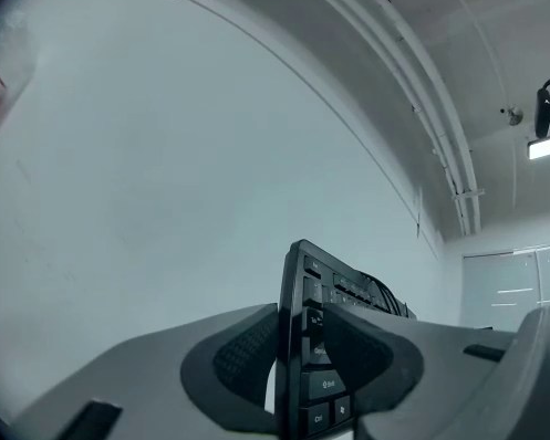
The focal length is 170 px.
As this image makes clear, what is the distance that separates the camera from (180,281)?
41.4 cm

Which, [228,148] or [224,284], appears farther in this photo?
[228,148]

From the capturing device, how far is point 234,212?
1.674ft

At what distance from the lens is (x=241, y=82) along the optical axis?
58.8 cm

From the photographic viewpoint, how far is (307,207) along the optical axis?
638mm

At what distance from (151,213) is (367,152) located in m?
1.193

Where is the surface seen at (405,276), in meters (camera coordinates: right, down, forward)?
(0.947, 0.438, 0.968)

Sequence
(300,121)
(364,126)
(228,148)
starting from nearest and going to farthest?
1. (228,148)
2. (300,121)
3. (364,126)

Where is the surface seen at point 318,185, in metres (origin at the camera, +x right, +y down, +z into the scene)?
(0.181, -0.150, 0.685)

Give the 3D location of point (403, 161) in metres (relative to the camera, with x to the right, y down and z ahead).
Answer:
(1.339, -0.629, 1.388)

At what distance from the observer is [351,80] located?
1.173m

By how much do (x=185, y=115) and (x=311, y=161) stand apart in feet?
1.680

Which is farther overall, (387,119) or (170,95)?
(387,119)

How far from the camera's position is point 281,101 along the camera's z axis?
26.43 inches

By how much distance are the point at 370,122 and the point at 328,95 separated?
1.888ft

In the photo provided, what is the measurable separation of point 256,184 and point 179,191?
0.235 m

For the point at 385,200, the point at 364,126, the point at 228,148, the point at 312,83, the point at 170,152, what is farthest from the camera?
the point at 364,126

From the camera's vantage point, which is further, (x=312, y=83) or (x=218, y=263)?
(x=312, y=83)

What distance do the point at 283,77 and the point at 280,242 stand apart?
0.823m

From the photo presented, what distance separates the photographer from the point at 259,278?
1.678 ft

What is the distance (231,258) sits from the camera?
485mm

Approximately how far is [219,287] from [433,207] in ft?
9.080

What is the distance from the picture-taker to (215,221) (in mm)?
481
